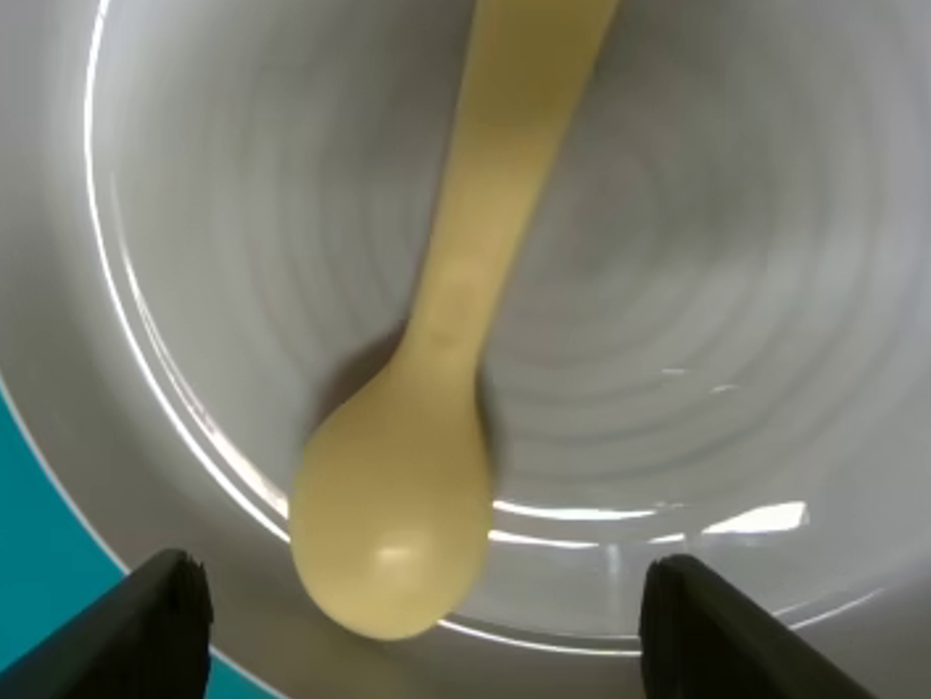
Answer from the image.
### Which sideways direction is away from the bowl at pixel (879, 367) for the gripper, left or right?
left

### moving the gripper 80 millimeters forward: do the fingertips end up short of the yellow spoon at pixel (391, 513)? Yes or no?
no

### To drag the yellow spoon at pixel (391, 513) across to the bowl at pixel (879, 367), does it go up or down in the image?
up

### Horizontal position check: is the yellow spoon at pixel (391, 513) right or left of the bowl at pixel (879, 367) in the image?
left

